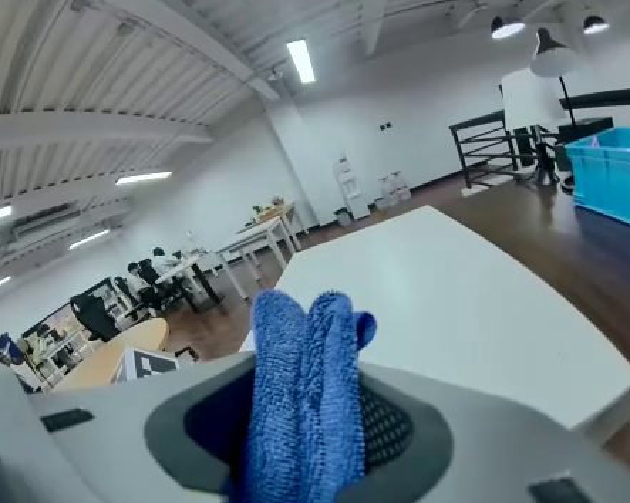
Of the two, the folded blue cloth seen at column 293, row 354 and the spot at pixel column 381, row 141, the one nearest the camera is the folded blue cloth seen at column 293, row 354.
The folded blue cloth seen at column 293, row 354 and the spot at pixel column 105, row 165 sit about 14.8 feet from each other.
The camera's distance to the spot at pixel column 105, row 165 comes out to 8.2 feet.
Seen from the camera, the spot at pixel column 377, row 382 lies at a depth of 0.2 feet.
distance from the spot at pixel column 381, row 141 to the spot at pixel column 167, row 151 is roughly 13.6 feet
